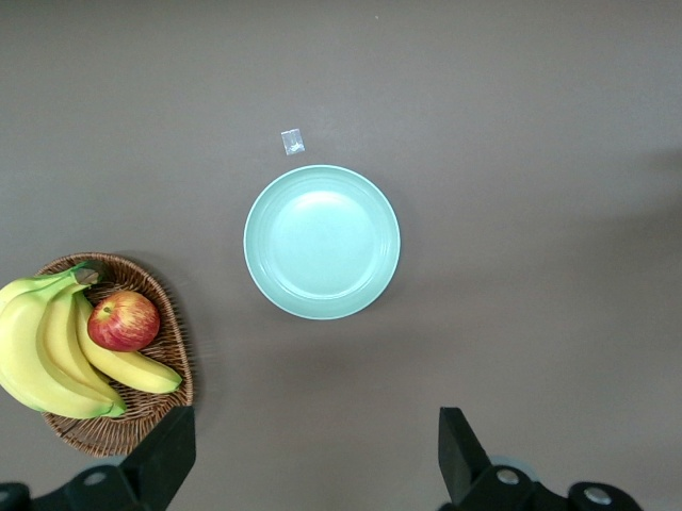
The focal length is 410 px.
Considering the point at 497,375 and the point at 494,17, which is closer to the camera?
the point at 494,17

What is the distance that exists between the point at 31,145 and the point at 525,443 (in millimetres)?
782

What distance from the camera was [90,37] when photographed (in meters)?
0.514

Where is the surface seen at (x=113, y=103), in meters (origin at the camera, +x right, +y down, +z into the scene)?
(-0.296, -0.200, 0.524)

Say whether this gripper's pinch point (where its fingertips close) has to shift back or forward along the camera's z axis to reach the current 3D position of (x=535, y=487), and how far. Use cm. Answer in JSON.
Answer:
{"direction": "back", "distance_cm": 6.3}

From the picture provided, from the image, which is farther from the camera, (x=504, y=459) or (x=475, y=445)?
(x=504, y=459)

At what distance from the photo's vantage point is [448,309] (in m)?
0.560

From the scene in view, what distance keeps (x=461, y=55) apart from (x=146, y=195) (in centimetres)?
44.5

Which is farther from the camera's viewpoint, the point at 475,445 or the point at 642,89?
the point at 642,89

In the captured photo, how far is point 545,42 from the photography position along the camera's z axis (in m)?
0.520

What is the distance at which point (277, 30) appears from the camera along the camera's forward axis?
515 millimetres

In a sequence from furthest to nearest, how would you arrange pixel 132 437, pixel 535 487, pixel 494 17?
pixel 132 437
pixel 494 17
pixel 535 487

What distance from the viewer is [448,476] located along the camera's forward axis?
135mm

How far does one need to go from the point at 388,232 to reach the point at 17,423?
1.901ft

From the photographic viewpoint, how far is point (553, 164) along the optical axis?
0.539 metres

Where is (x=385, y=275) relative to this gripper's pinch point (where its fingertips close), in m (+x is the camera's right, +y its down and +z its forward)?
(0.063, -0.043, 0.369)

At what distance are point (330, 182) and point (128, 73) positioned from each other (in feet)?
0.956

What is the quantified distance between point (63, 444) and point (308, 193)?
1.625ft

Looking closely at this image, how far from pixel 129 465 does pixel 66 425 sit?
1.868 ft

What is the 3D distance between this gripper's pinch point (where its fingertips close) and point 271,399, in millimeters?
439

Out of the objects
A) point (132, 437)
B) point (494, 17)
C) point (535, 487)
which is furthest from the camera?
point (132, 437)

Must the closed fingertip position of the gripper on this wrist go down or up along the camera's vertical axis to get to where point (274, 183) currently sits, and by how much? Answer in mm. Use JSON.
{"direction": "up", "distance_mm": 158}

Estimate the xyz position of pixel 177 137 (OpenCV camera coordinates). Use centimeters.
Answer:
(-21.5, -15.8, 53.0)

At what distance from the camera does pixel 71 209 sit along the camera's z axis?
0.540m

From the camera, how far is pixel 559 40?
52.0cm

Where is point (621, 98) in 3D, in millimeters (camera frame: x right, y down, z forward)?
(359, -210, 530)

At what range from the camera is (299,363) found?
0.567m
